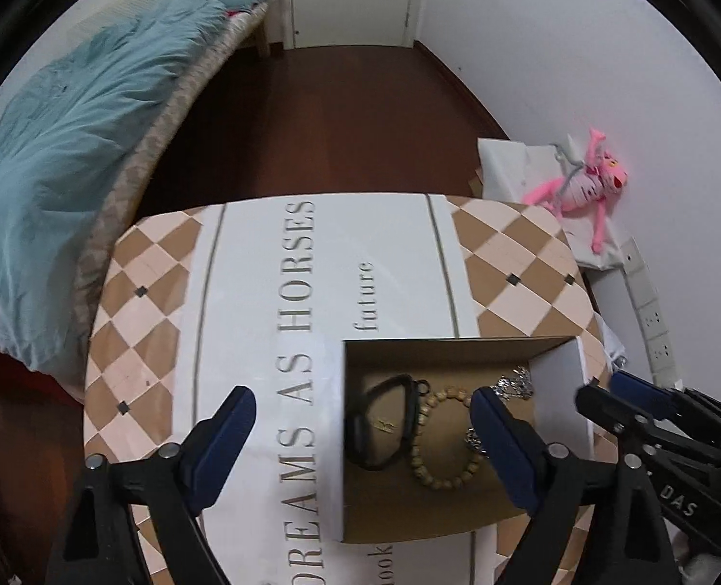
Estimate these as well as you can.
> Does the point at (351, 479) or the point at (576, 150) sit farther from the camera?
the point at (576, 150)
> Does the open cardboard box @ (559, 403) or the point at (424, 122) sit farther from the camera?
the point at (424, 122)
> Does the point at (242, 512) or the point at (211, 207) sit farther from the camera?
the point at (211, 207)
> Does the point at (309, 301) or the point at (362, 402) sit farther from the camera?
the point at (309, 301)
